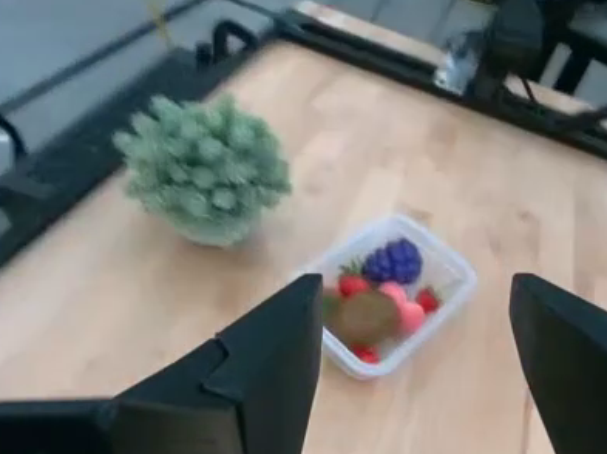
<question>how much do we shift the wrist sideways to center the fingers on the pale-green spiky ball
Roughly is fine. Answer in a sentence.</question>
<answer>Seen from the wrist camera, the pale-green spiky ball is offset from the fingertips by 16 centimetres left.</answer>
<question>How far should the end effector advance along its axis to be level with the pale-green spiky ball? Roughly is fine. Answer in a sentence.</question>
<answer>Along the tool axis, the pale-green spiky ball sits beyond the tool tip by 33 centimetres.</answer>
